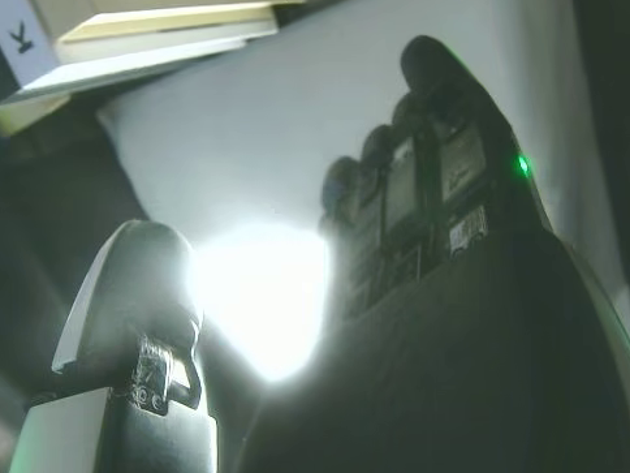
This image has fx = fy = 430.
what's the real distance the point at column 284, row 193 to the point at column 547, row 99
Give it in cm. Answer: Straight line: 27.3cm.
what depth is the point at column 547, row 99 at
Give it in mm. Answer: It's roughly 332mm from the lens.
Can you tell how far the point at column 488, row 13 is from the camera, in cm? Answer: Estimated at 30.9cm.
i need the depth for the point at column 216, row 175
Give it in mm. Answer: The camera is 516mm from the point at column 216, row 175.
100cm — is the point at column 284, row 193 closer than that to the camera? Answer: Yes
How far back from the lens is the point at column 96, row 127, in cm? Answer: The point at column 96, row 127 sits about 57.3cm away.
